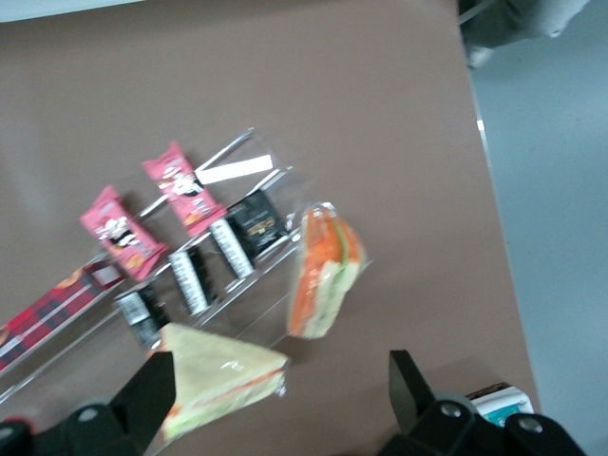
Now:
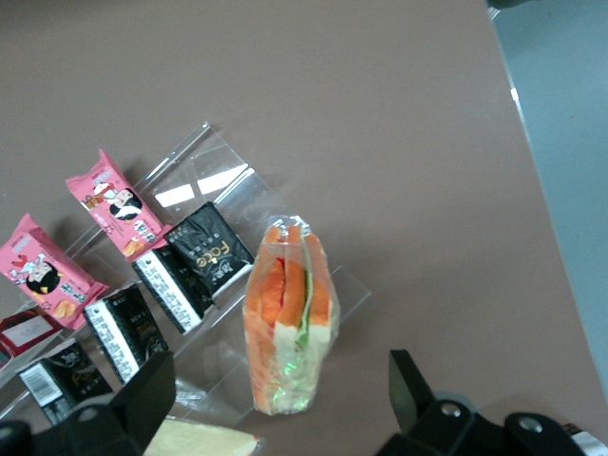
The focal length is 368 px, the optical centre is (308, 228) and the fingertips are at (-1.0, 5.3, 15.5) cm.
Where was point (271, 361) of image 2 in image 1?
[312, 292]
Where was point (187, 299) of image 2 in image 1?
[244, 256]
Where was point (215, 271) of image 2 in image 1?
[260, 238]
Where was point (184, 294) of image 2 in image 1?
[242, 252]
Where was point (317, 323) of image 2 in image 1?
[352, 263]
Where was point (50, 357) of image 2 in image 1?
[138, 290]
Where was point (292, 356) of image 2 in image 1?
[328, 288]
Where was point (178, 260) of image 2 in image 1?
[235, 228]
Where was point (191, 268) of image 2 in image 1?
[243, 235]
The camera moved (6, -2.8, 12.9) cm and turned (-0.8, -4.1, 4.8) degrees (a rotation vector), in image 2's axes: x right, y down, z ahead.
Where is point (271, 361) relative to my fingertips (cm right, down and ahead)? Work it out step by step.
In image 1: (312, 292)
Lens distortion: small
Without the rotation = (312, 292) rotated by (0.8, 4.1, -4.8) degrees = (343, 285)
Disparity in y = 285 − 361 = -76 px
Pixels from centre = 285 − 228 = 57 px
Depth = (focal length × move down − pixels from centre × move ahead) / disparity = (368 × (-2.8) − 57 × 12.9) / (-76) = (-1030.4 − 735.3) / (-76) = -1765.7 / (-76) = 23.2 cm
Right of the camera = (x − centre x) × depth / focal length = (271 − 308) × 23.2 / 368 = -2.3 cm
Down from the camera = (y − centre y) × depth / focal length = (361 − 228) × 23.2 / 368 = 8.4 cm
From the fingertips = (right, down, depth) − fingertips = (-2.3, 8.4, 23.2) − (-1.0, 5.3, 15.5) = (-1.3, 3.1, 7.7) cm
Would closing now pinch that exact spot? no
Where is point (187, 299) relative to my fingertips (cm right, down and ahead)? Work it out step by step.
In image 1: (244, 256)
Lens distortion: small
Without the rotation = (244, 256) rotated by (0.8, 4.1, -4.8) degrees = (273, 255)
Disparity in x = 273 − 187 = 86 px
Pixels from centre = 273 − 308 = -35 px
Depth = (focal length × move right − pixels from centre × move ahead) / disparity = (368 × 6 − (-35) × 12.9) / 86 = (2208 − (-451.5)) / 86 = 2659.5 / 86 = 30.9 cm
Right of the camera = (x − centre x) × depth / focal length = (187 − 308) × 30.9 / 368 = -10.2 cm
Down from the camera = (y − centre y) × depth / focal length = (299 − 228) × 30.9 / 368 = 6.0 cm
From the fingertips = (right, down, depth) − fingertips = (-10.2, 6.0, 30.9) − (-1.0, 5.3, 15.5) = (-9.2, 0.7, 15.4) cm
Would closing now pinch that exact spot? no
